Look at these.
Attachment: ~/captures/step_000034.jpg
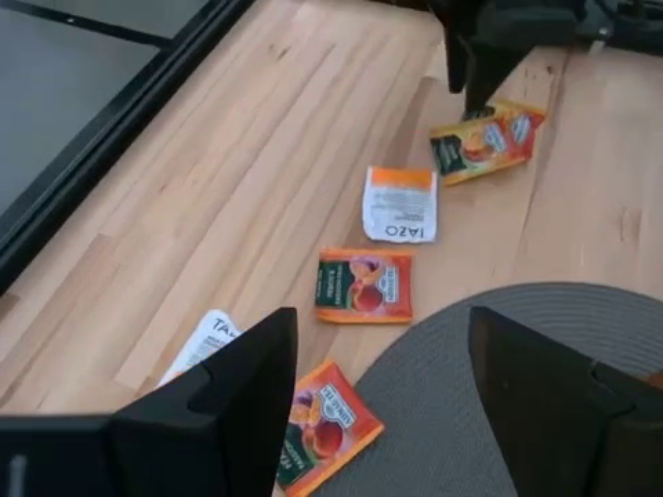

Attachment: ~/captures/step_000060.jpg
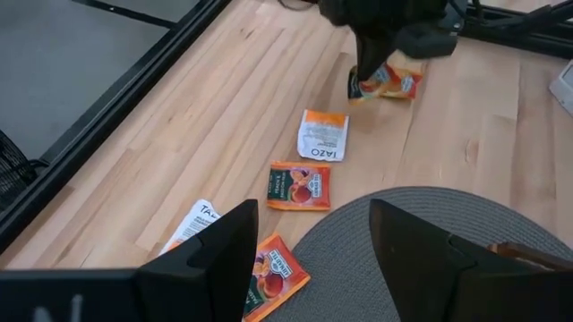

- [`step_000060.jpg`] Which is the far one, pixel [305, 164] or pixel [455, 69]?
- Pixel [455, 69]
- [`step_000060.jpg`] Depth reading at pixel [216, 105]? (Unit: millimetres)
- 434 mm
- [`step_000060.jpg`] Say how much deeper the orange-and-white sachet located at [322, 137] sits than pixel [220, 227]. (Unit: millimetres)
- 311 mm
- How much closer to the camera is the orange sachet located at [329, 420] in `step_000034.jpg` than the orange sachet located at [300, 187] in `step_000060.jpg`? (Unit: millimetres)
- 54 mm
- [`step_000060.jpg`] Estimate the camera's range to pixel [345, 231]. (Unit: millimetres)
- 330 mm
